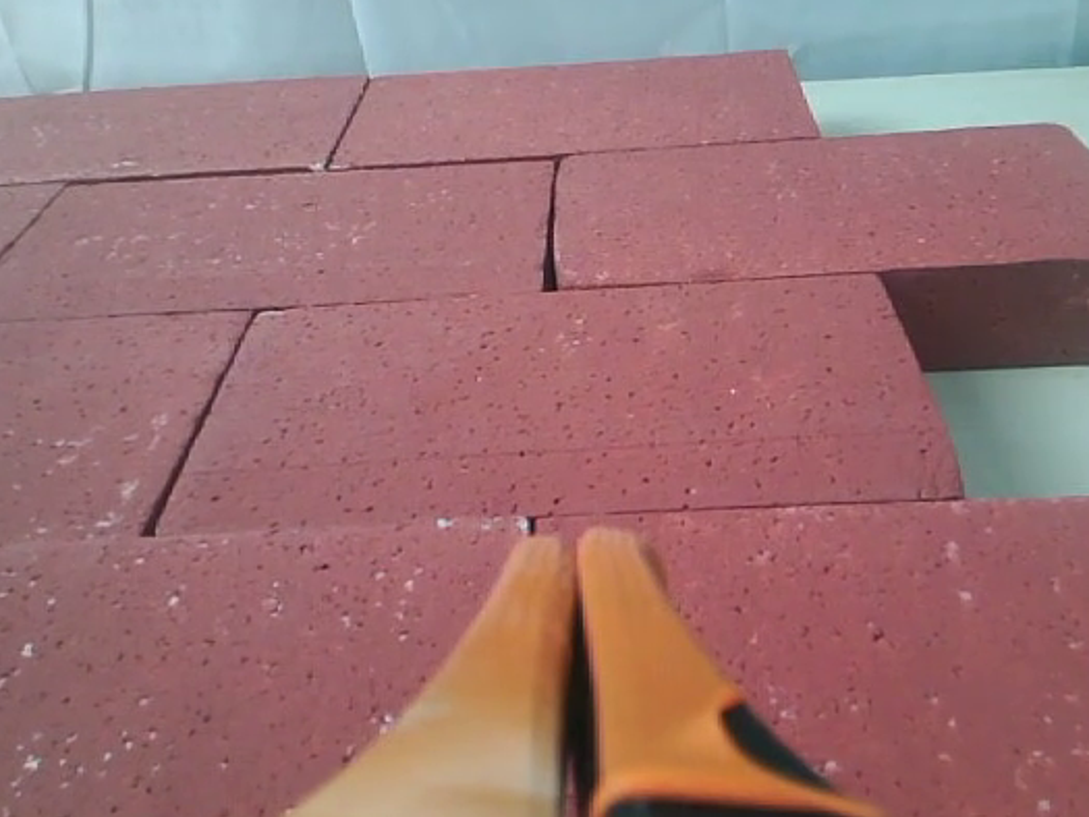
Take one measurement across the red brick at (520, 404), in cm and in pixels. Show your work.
Actual span: about 23.6 cm
Edge pixels: (207, 419), (926, 385)
Span in the image = sqrt((926 - 207)^2 + (419 - 385)^2) = 720 px
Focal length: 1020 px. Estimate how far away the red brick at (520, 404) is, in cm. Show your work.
Depth = focal length * actual span / span in the image = 1020 * 23.6 / 720 = 33.4 cm
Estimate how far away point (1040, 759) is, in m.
0.226
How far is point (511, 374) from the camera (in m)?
0.349
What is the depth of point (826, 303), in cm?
36.9
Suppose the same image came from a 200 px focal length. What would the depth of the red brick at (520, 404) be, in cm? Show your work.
Depth = focal length * actual span / span in the image = 200 * 23.6 / 720 = 6.6 cm
